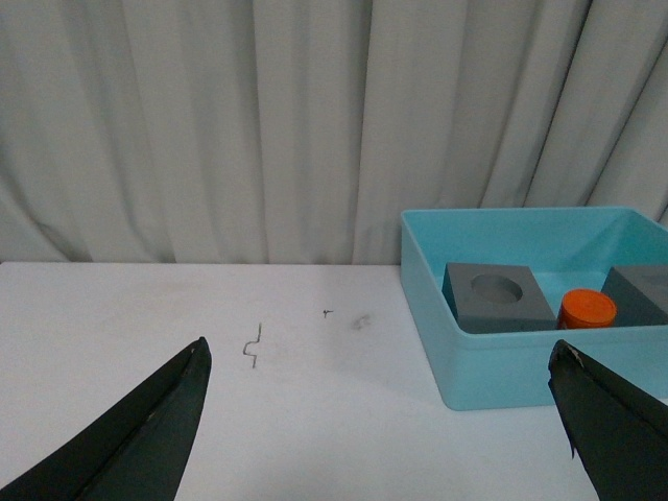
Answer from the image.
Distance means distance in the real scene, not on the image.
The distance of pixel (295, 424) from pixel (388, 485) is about 9.8cm.
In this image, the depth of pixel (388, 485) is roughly 33.3cm.
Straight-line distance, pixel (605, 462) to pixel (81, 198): 59.9cm.
